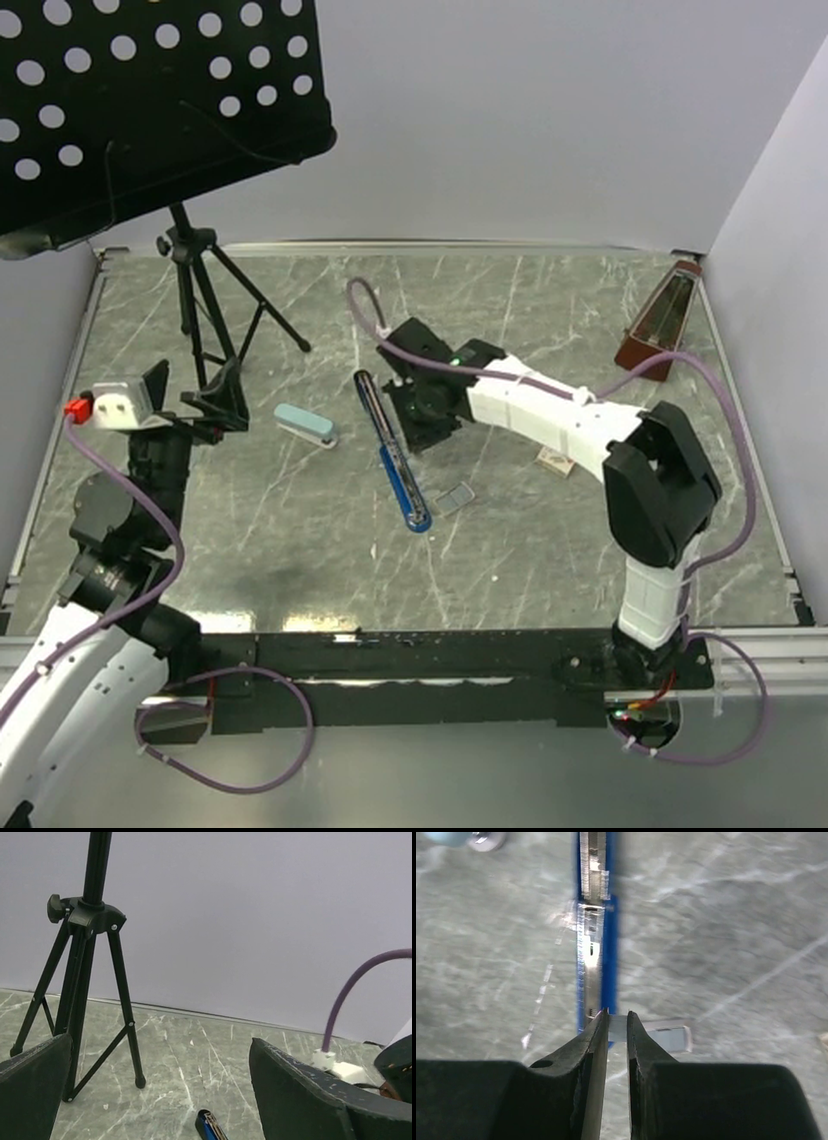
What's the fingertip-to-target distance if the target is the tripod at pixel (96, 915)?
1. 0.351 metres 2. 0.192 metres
2
